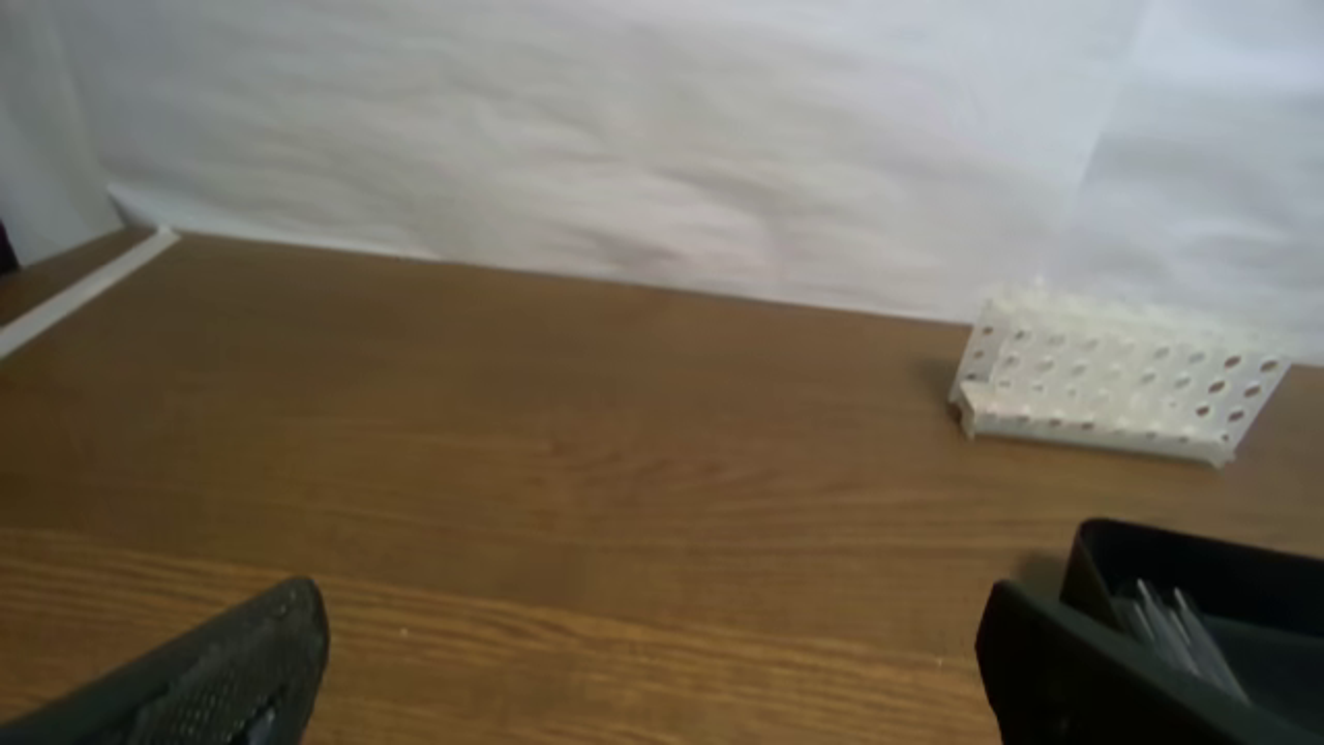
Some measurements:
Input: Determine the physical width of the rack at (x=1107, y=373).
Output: About 10.1cm, judging by the image.
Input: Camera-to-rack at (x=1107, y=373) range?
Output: Somewhere near 44.3cm.
